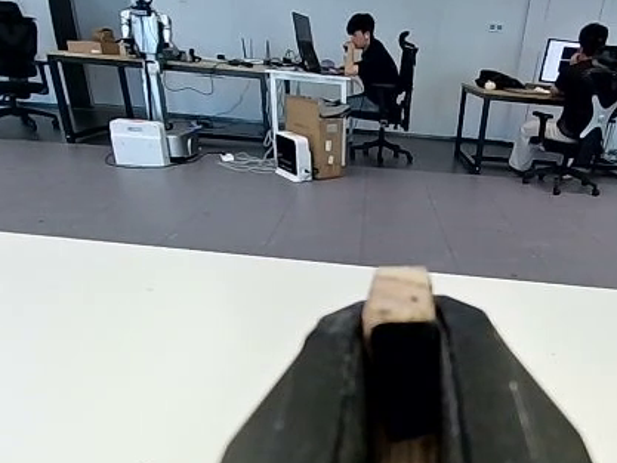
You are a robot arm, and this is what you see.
Along the camera's viewing axis, the surface at <129, 438> is 25.7 centimetres out.
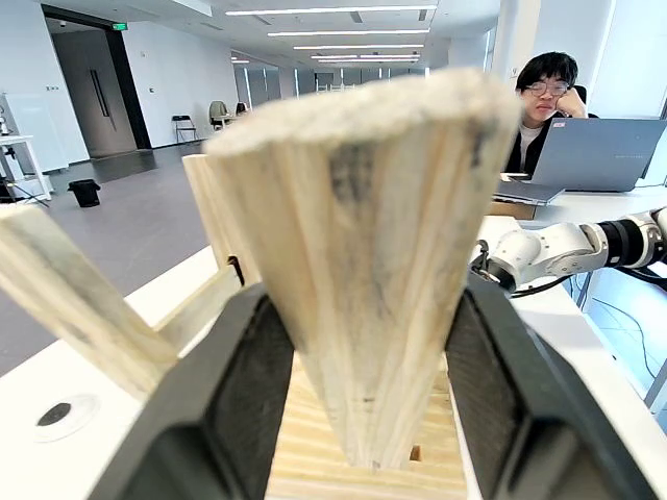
Along the camera's viewing axis, the small dark round fitting at <54, 414> is 30.7 centimetres out.
